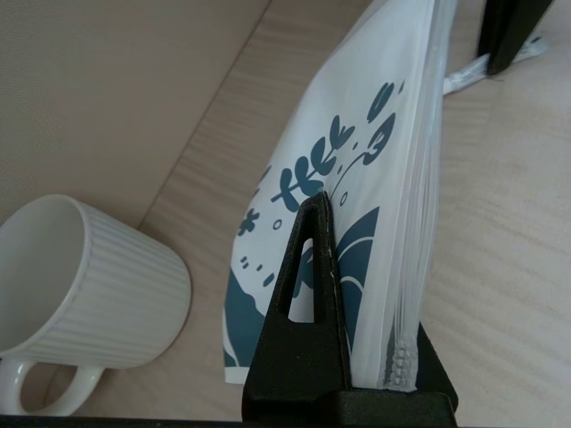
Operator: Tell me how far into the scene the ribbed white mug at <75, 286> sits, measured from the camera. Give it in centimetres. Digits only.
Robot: 19.9
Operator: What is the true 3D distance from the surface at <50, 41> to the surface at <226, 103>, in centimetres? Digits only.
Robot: 14.0
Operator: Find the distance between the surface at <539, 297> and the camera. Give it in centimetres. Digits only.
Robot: 19.6
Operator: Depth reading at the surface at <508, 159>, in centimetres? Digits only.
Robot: 23.1
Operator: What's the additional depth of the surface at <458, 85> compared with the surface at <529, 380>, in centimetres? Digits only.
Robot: 7.9
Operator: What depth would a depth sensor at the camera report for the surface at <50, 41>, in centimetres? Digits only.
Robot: 25.0
